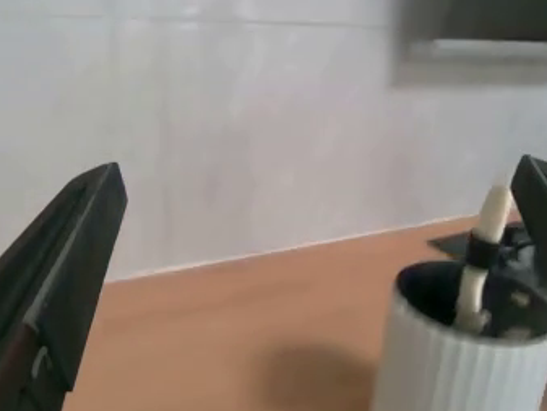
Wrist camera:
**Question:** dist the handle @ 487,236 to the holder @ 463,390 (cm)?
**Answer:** My estimate is 13.4 cm.

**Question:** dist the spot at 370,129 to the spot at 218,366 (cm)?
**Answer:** My estimate is 54.9 cm.

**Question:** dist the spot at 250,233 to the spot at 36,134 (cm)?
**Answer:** My estimate is 39.8 cm.

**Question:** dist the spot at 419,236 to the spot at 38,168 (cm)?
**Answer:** My estimate is 74.7 cm.

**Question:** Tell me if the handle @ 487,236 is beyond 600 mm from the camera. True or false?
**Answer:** False

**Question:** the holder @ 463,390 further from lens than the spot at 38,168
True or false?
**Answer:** False

